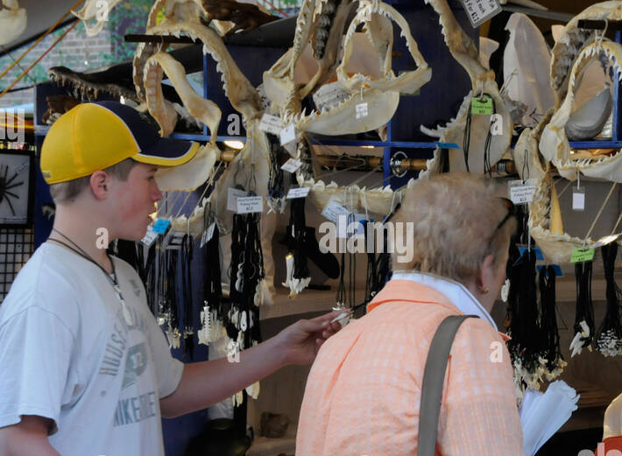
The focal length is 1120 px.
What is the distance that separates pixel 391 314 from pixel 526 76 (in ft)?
7.95

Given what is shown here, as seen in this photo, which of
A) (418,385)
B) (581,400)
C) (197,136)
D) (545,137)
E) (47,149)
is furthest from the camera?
(581,400)

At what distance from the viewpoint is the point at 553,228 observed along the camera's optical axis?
408cm

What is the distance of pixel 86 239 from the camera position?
2573mm

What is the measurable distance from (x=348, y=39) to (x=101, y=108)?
1.41m

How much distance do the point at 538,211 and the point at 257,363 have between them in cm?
145

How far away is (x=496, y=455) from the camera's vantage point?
201 centimetres

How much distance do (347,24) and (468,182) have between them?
2.03 m

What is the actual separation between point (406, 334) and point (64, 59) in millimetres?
10335

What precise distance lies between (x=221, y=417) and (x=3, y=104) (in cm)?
600

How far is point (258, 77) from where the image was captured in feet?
15.5

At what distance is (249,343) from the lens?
15.1 ft

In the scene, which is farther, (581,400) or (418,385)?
(581,400)

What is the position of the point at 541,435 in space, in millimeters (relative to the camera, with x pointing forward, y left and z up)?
(2334, -487, -438)

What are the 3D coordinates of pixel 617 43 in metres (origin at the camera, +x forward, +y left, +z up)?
(3.76, -1.03, 0.62)

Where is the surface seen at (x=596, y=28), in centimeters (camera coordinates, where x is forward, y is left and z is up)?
(384, -98, 68)

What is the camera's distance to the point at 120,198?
2.58m

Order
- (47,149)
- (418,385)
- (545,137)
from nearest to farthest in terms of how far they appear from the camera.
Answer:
1. (418,385)
2. (47,149)
3. (545,137)

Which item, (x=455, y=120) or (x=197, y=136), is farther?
(x=197, y=136)

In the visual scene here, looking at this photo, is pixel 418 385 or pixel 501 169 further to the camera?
pixel 501 169

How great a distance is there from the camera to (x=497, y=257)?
225cm

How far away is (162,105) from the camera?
15.6 feet

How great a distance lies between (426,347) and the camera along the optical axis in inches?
82.5
